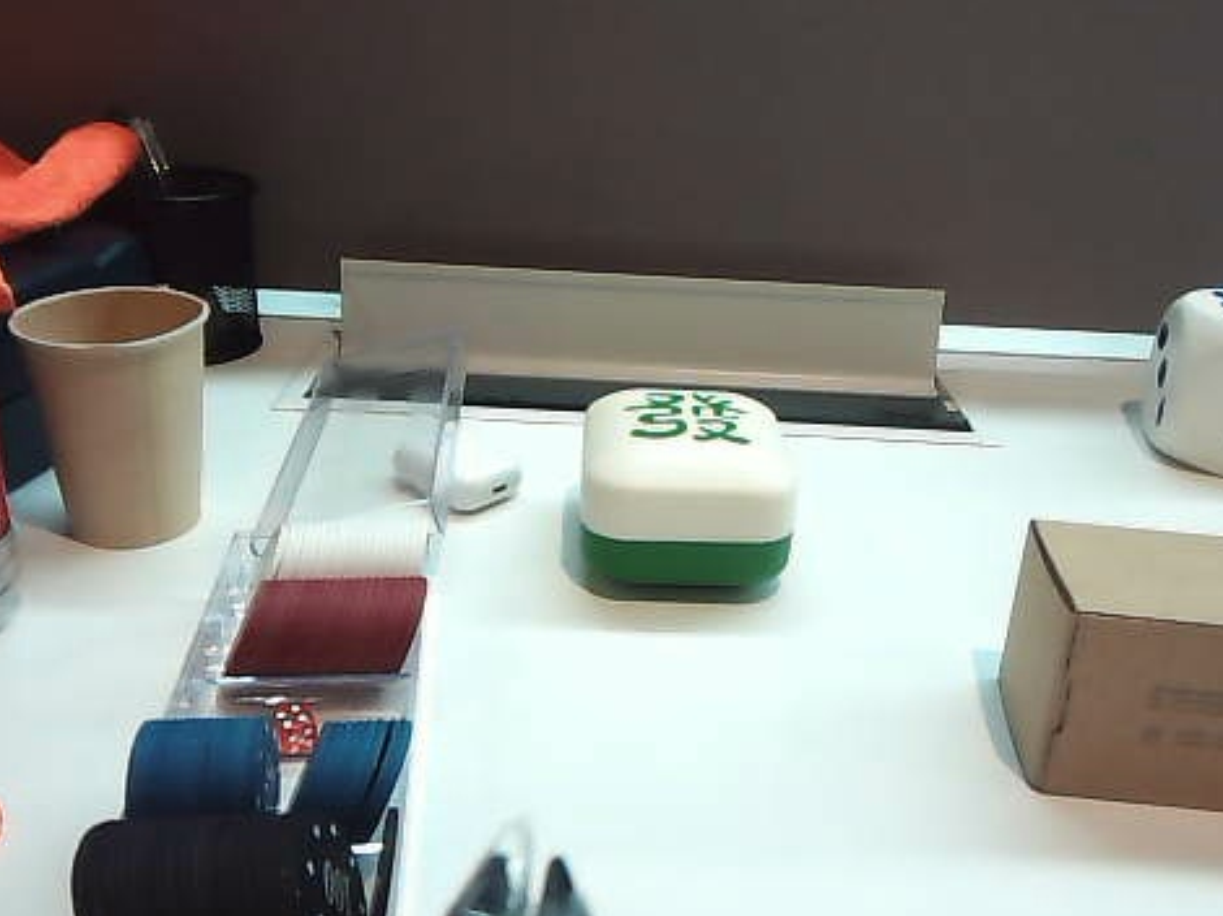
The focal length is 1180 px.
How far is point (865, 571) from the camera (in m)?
0.51
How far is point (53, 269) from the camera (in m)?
0.54
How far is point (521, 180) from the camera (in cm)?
72.6
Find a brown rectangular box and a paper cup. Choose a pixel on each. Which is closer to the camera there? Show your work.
Brown rectangular box: at (1182, 670), depth ≈ 36.0 cm
Paper cup: at (113, 352), depth ≈ 45.0 cm
Depths: 36.0 < 45.0
Answer: brown rectangular box
